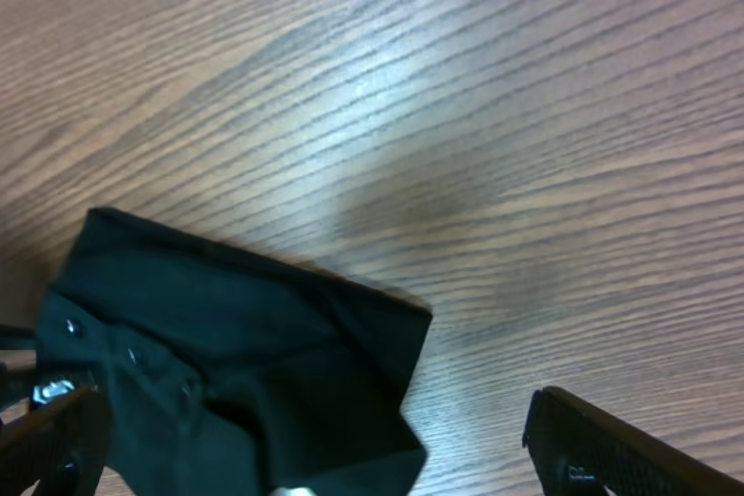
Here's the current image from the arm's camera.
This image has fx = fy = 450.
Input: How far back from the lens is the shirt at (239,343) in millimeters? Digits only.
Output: 284
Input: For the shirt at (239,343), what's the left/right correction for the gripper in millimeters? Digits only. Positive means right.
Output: -51
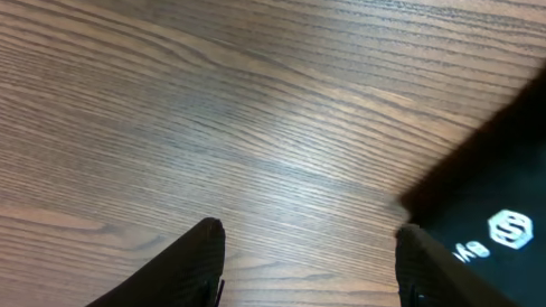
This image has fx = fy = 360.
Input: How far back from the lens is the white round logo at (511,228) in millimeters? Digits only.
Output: 234
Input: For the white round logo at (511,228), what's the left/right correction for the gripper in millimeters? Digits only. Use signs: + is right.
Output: +130
